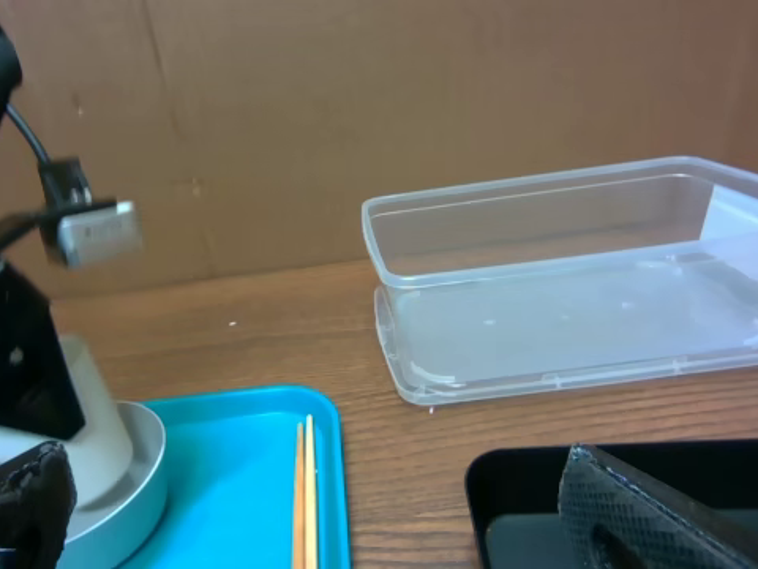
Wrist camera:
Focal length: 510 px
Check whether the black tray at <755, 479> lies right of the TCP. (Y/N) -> Y.
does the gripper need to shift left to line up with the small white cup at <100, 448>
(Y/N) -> Y.
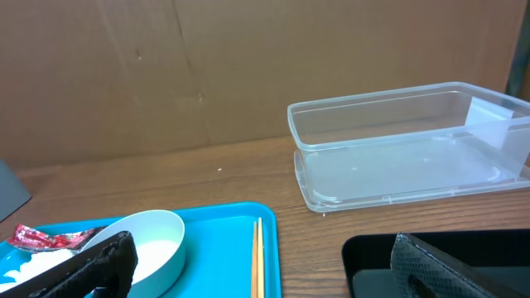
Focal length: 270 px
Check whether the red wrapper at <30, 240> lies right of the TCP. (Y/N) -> N.
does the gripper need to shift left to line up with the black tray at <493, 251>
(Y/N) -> N.
